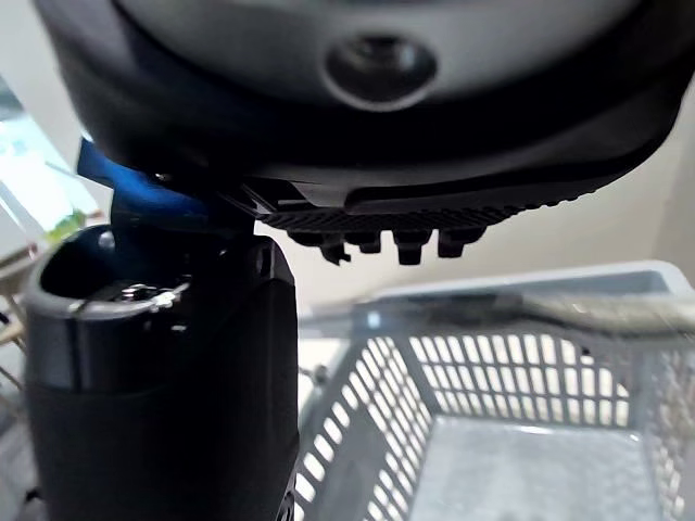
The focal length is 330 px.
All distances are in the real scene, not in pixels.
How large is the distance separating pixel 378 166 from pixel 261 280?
0.115 feet

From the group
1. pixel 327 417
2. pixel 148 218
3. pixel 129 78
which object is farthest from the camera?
pixel 327 417

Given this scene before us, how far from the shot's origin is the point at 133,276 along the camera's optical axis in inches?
2.42

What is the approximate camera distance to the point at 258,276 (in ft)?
0.23

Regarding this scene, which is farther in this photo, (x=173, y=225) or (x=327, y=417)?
(x=327, y=417)

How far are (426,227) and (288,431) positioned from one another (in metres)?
0.06

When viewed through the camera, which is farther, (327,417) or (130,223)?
(327,417)

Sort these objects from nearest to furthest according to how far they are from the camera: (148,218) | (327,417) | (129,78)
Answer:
(129,78), (148,218), (327,417)

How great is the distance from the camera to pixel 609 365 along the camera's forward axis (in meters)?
0.27

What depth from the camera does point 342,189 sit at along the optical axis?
6.3 centimetres

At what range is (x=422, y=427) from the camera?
346 millimetres

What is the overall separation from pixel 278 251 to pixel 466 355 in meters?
0.30

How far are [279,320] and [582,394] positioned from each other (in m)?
0.33

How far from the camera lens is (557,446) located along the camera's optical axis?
31.1 centimetres

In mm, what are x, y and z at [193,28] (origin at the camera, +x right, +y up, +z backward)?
(-20, 29, -40)

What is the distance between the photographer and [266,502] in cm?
7.9

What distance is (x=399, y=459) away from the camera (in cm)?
31.2

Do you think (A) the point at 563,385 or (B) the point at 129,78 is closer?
(B) the point at 129,78

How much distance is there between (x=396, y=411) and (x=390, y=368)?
4.1 centimetres

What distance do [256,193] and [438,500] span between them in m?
0.35

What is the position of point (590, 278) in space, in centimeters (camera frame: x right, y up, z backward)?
(17.9, -1.0, -24.7)

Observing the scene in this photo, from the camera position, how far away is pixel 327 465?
0.26 m

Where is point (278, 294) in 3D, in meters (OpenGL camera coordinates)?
(-0.017, -0.007, -0.076)
